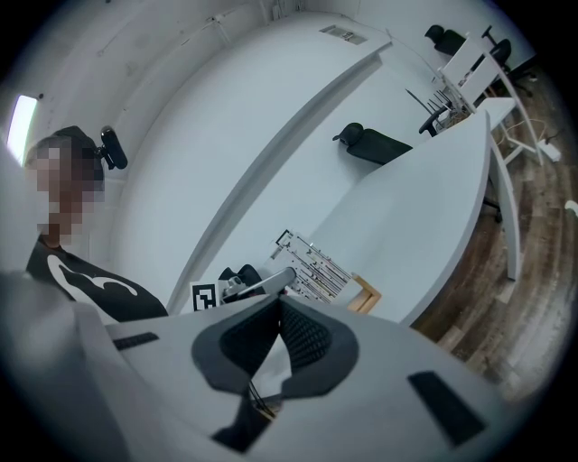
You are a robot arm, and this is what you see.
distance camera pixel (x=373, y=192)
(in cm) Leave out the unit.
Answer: 54.5
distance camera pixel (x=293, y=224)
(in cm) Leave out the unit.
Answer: 110.8
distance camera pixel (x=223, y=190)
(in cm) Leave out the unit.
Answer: 100.5
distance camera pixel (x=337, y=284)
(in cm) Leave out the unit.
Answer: 23.3
